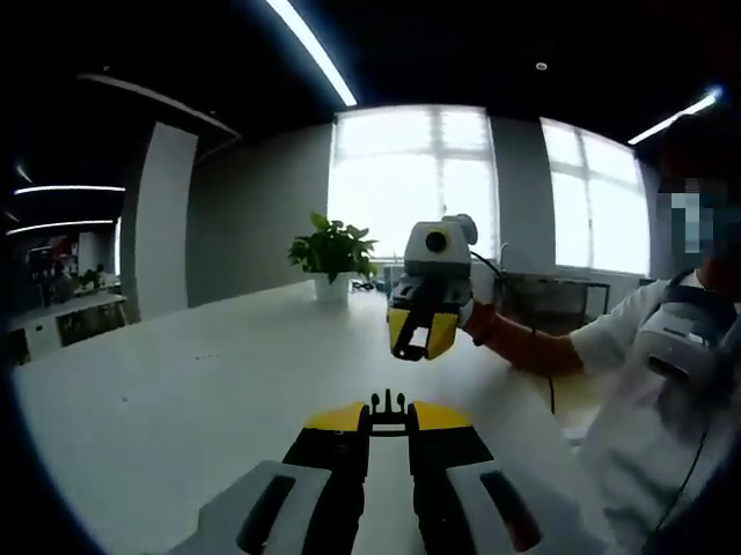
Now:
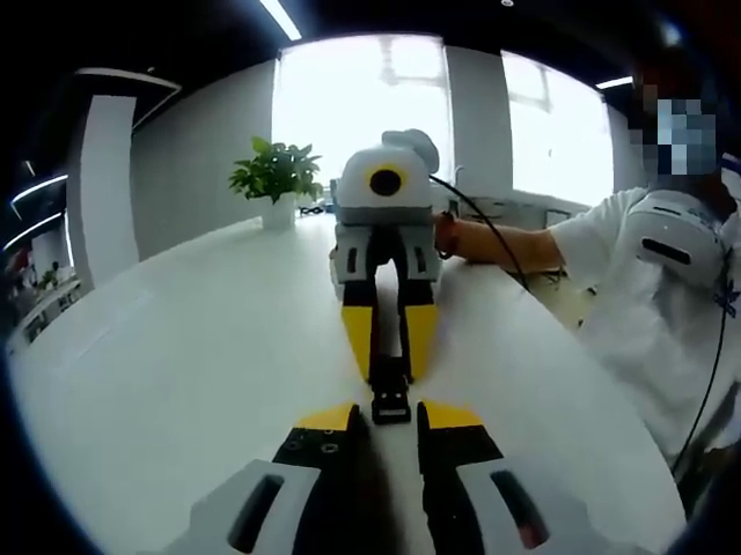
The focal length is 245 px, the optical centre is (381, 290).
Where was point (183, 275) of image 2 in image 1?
[244, 344]
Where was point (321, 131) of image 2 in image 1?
[374, 201]
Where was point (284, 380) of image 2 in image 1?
hidden
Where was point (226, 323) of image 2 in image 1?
[297, 411]
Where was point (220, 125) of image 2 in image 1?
[278, 181]
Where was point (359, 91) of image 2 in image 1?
[411, 163]
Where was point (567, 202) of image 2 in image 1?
[608, 274]
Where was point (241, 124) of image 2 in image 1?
[298, 184]
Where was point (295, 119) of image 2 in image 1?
[350, 187]
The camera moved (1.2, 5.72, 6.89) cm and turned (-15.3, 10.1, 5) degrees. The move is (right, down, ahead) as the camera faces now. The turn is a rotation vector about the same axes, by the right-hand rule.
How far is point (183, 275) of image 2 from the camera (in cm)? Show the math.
In image 1: (244, 344)
Lens distortion: too large to triangulate
Depth by eye ≈ 36.8 cm
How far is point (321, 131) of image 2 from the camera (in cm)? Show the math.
In image 1: (374, 201)
Lens distortion: too large to triangulate
Depth by eye ≈ 195.4 cm
